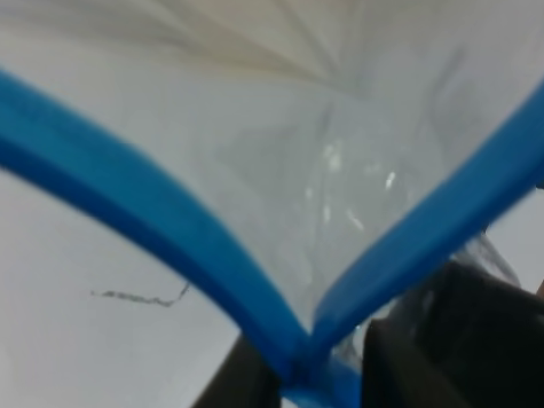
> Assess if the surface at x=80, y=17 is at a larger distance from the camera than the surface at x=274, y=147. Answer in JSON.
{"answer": false}
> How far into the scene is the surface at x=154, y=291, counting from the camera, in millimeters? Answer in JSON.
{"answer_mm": 215}
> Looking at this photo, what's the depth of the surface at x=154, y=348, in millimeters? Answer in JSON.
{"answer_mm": 221}
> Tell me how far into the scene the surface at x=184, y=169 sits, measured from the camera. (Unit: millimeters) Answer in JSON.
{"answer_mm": 204}
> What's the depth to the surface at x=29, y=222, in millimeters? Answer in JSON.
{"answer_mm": 180}
